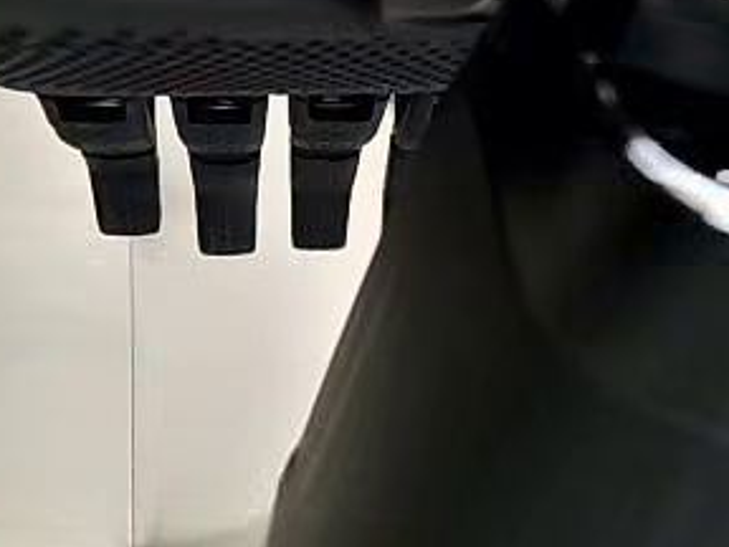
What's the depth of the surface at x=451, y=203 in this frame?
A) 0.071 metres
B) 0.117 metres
A) 0.071 metres
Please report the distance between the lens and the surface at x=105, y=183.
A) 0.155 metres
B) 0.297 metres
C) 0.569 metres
A) 0.155 metres
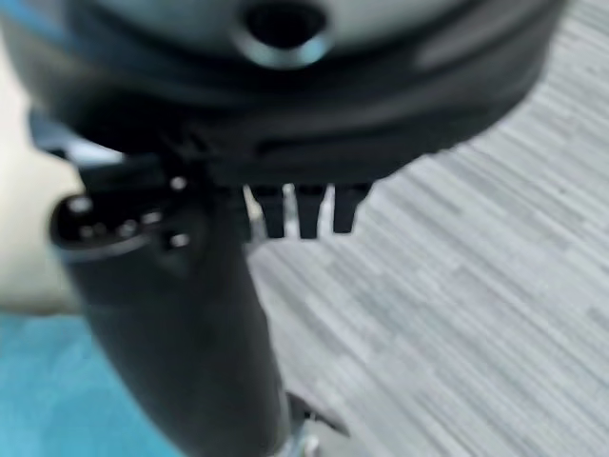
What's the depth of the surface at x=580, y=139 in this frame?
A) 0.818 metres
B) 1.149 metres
A) 0.818 metres
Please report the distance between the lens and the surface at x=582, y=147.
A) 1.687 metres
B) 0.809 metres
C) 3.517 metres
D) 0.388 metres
B) 0.809 metres
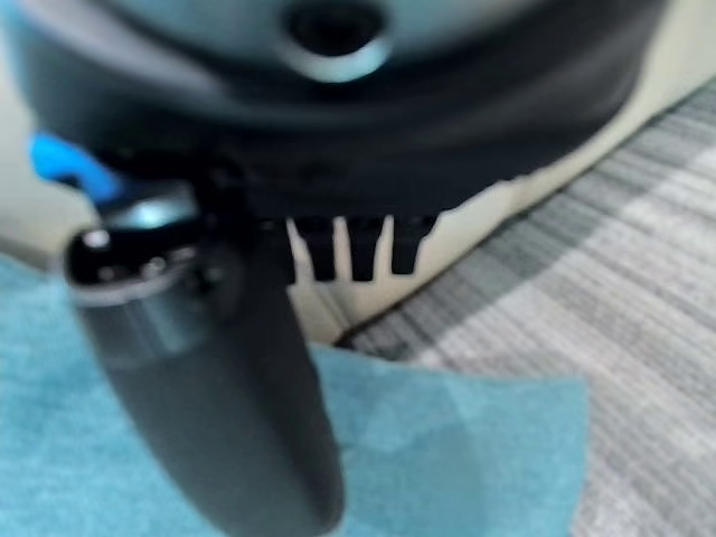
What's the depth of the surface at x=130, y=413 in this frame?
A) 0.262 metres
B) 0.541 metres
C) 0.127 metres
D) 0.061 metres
D) 0.061 metres
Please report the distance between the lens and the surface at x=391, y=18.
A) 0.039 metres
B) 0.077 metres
A) 0.039 metres
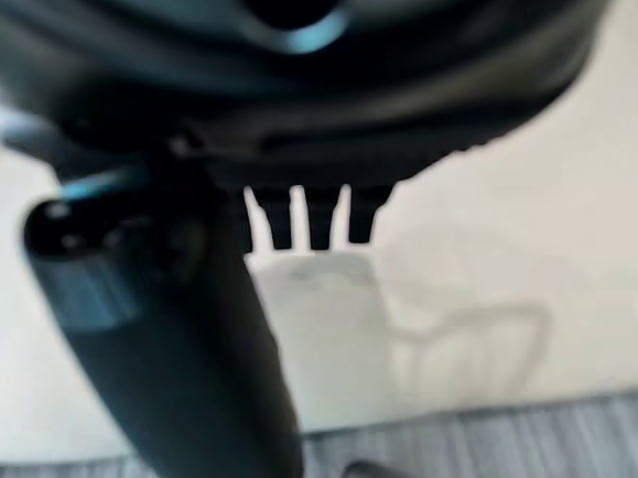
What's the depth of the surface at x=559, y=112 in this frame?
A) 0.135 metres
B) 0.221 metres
B) 0.221 metres
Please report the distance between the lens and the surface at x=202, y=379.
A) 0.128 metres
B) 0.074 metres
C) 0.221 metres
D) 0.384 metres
B) 0.074 metres
